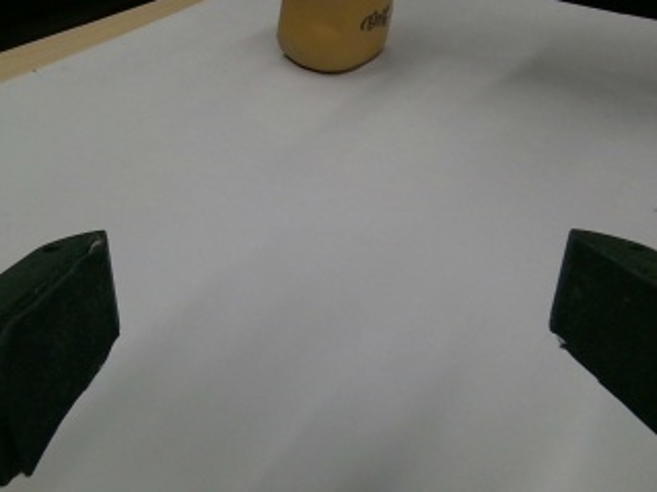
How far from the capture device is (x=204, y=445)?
5.53 inches

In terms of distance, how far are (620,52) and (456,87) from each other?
16.0cm

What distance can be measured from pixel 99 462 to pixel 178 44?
0.309 metres

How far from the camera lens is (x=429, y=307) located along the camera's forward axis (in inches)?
7.24

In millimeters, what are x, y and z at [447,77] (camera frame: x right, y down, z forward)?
(85, -120, 322)

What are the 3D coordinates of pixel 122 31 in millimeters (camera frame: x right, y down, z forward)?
(-189, -197, 398)

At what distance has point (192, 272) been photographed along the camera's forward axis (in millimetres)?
188

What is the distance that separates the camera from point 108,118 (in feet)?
0.872

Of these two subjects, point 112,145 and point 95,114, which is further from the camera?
point 95,114

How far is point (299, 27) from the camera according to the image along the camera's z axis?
0.298 meters

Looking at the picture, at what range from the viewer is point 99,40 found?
0.386m

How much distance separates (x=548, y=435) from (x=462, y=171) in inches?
5.56

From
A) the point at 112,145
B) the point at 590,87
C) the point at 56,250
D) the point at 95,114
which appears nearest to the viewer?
the point at 56,250

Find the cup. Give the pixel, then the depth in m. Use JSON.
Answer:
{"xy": [334, 33], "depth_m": 0.292}

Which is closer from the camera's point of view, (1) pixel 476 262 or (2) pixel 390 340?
(2) pixel 390 340

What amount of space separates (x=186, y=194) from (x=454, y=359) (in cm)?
14.7

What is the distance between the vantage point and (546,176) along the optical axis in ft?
0.817

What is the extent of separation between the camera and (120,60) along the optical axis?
1.042ft
